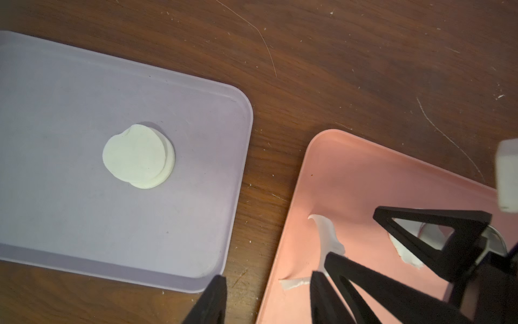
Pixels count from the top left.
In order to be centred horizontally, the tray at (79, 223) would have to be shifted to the right.
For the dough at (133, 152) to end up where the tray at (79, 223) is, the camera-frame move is 59 mm left, 74 mm down and 2 mm back.
